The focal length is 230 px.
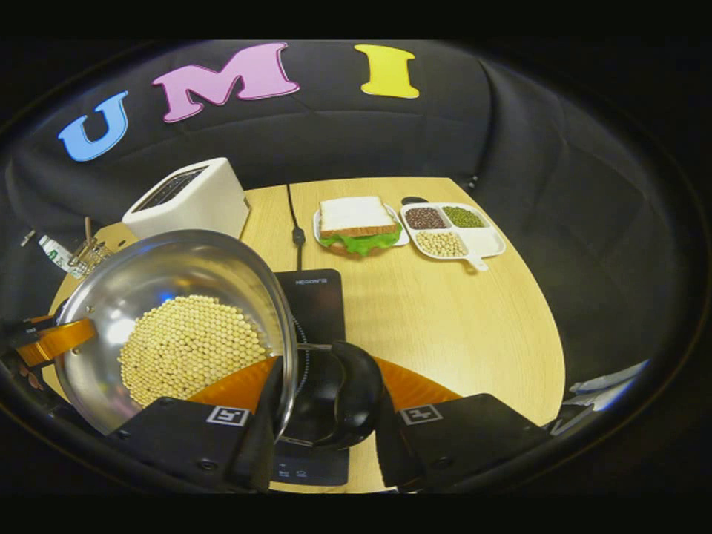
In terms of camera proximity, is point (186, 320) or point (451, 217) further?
point (451, 217)

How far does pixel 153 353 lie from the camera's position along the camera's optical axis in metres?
0.13

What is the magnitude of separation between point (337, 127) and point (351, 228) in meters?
0.39

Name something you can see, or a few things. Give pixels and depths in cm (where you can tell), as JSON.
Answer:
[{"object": "sandwich plate", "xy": [360, 222]}, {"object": "divided dish", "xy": [451, 231], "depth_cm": 33.2}, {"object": "cable", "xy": [296, 229]}, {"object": "black induction cooktop", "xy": [312, 297]}]

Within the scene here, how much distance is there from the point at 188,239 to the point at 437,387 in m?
0.22

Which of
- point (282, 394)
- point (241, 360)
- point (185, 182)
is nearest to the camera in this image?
point (282, 394)

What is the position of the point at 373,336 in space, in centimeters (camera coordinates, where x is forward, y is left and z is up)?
(23.1, -2.0, -8.3)

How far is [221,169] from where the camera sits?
0.26 metres

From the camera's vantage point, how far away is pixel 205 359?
14.3cm

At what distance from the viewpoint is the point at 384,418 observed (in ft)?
0.24

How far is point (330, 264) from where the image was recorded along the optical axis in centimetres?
29.8

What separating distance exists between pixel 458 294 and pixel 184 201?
36.5 centimetres

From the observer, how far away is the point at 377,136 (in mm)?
498

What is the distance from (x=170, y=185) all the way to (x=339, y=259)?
30.7 centimetres

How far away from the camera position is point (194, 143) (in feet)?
1.28

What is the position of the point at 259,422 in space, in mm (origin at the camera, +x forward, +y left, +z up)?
(58, 34, -67)

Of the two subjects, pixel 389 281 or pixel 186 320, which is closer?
pixel 186 320

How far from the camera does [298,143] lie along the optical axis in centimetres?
48.8
